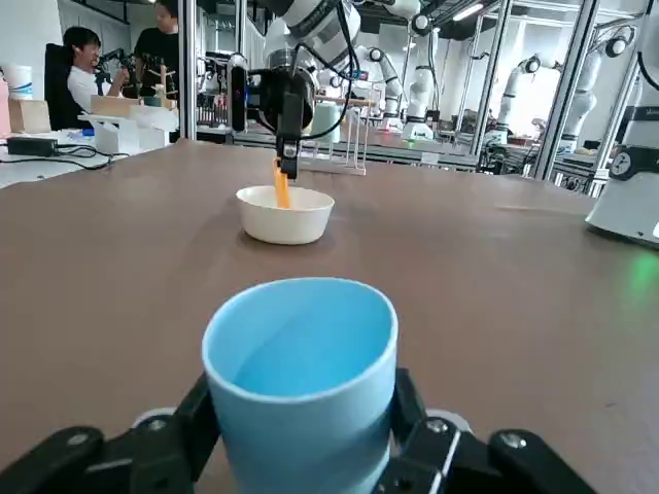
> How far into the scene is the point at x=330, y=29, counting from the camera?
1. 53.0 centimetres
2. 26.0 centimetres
1.
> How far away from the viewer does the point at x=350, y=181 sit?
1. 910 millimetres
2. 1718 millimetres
1.
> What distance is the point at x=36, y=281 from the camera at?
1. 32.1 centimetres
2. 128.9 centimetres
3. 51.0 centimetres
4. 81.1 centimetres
1.
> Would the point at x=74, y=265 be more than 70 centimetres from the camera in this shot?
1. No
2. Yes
1.
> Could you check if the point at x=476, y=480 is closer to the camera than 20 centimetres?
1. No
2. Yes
2.
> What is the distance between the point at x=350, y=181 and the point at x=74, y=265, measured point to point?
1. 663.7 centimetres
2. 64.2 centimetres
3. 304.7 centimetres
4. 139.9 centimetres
2.
